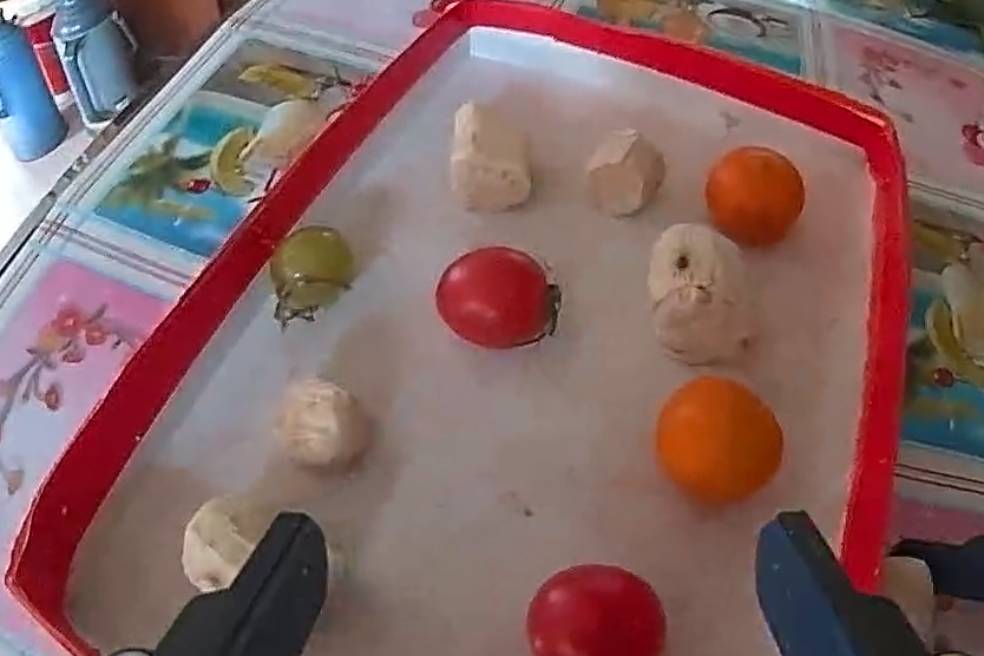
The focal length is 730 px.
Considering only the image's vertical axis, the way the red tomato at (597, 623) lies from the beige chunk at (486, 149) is down.
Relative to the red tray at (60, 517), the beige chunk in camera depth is farther.
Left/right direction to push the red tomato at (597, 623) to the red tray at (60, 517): left.
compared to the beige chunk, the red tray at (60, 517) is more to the left in this shot.
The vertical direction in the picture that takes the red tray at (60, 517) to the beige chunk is up.
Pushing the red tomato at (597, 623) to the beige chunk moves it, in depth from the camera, farther
